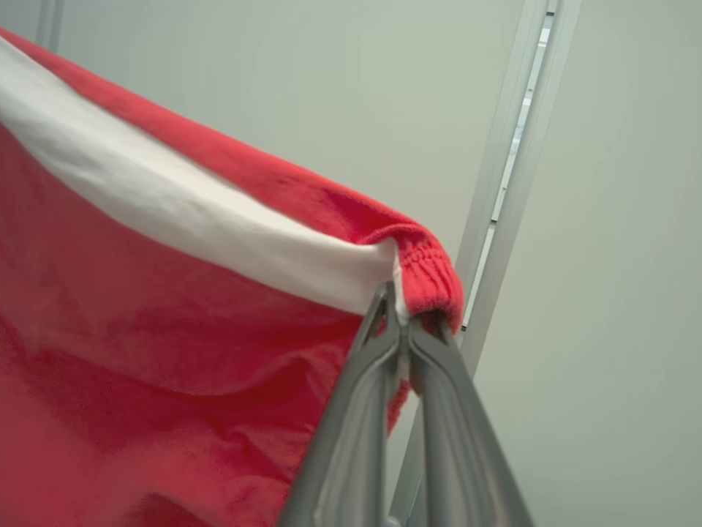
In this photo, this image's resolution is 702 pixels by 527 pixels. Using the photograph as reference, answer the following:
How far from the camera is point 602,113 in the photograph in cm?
48.9

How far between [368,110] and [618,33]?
15.52 inches

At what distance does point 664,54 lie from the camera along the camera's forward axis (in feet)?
1.508

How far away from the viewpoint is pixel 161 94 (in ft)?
2.420

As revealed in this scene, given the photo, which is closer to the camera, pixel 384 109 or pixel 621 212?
pixel 621 212

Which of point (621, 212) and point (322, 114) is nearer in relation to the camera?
point (621, 212)

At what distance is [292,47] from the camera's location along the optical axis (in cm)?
64.0

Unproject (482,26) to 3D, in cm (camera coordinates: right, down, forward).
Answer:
(20.3, -36.8, 53.1)

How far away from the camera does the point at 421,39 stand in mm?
563

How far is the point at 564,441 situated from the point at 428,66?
2.091ft

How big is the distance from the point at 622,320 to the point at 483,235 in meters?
0.241

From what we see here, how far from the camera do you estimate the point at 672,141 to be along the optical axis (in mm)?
459

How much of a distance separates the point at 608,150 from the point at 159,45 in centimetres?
83.8

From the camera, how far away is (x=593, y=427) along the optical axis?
51.4 centimetres

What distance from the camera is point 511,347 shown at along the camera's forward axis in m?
0.551

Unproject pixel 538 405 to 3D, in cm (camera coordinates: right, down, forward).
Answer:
(29.9, 22.8, 54.2)

